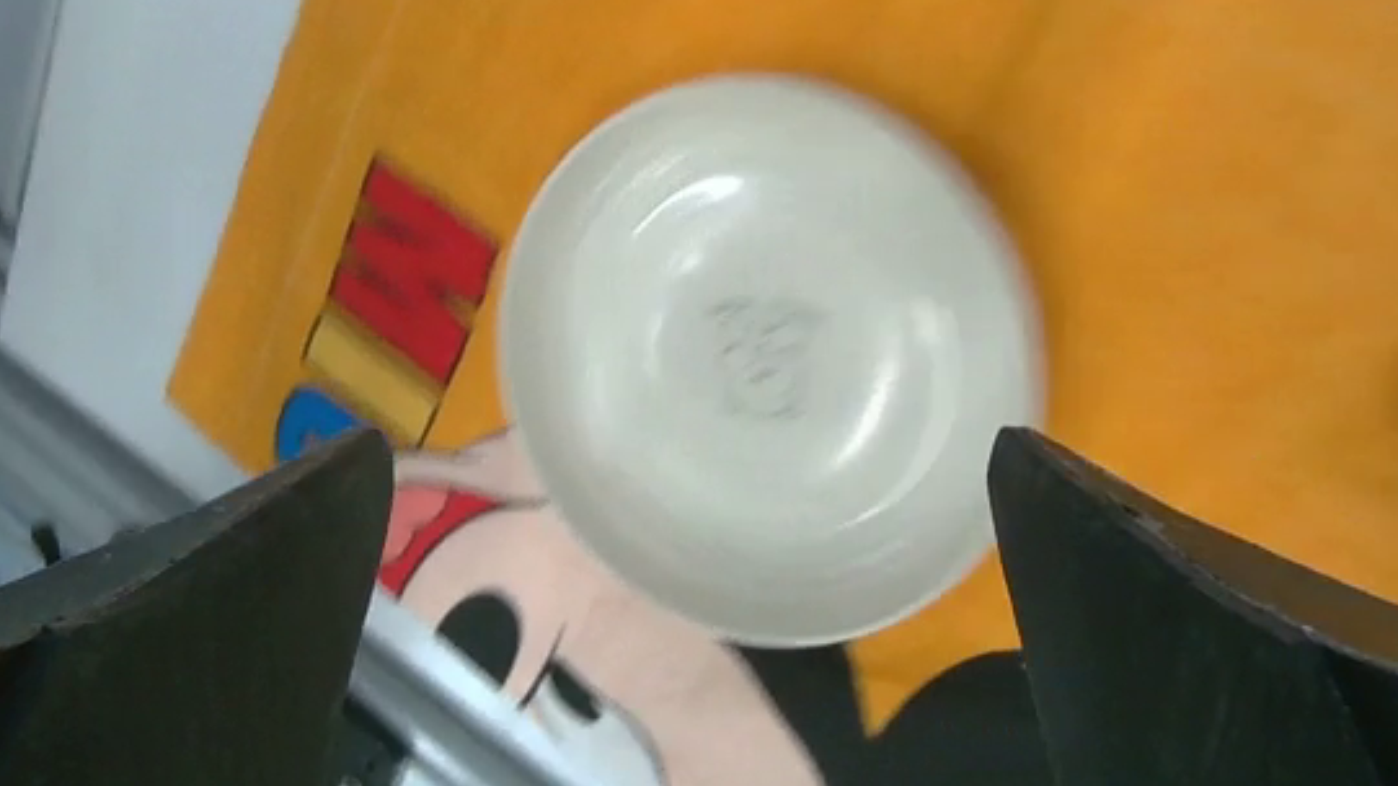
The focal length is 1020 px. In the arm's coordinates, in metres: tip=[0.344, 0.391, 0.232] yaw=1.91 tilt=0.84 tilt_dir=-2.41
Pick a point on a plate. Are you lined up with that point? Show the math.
Plate: pixel (766, 360)
Where the gripper would land if lowered vertically: (935, 302)
Error right in the image ≈ -0.061 m
Error up in the image ≈ -0.025 m
Image right, in the arm's axes = (cos(yaw), sin(yaw)) = (cos(1.91), sin(1.91)) = (-0.333, 0.943)
Image up, in the arm's axes = (-sin(yaw), cos(yaw)) = (-0.943, -0.333)
Move = error right × image right + error up × image up = -0.061 × (-0.333, 0.943) + (-0.025) × (-0.943, -0.333) = (0.044, -0.049) m
New position = tip + move = (0.344, 0.391) + (0.044, -0.049) = (0.388, 0.342) m
Length of the move = √(0.044² + (-0.049)²) = 0.066 m
Lined up (within 0.02 m)? 0.066 ≥ 0.02, so no
